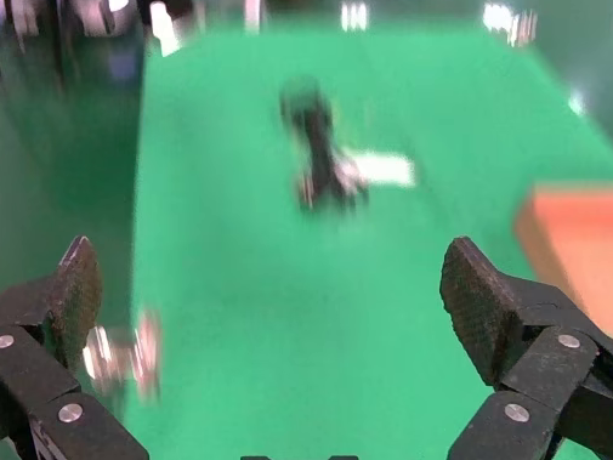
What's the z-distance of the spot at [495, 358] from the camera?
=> 0.126 m.
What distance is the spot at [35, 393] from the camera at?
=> 0.082 m.
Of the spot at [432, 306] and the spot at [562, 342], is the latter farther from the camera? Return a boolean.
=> False
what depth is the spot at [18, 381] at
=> 0.083 m.
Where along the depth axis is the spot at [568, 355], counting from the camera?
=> 0.104 m.
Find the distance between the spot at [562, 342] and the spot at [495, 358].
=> 0.021 m.
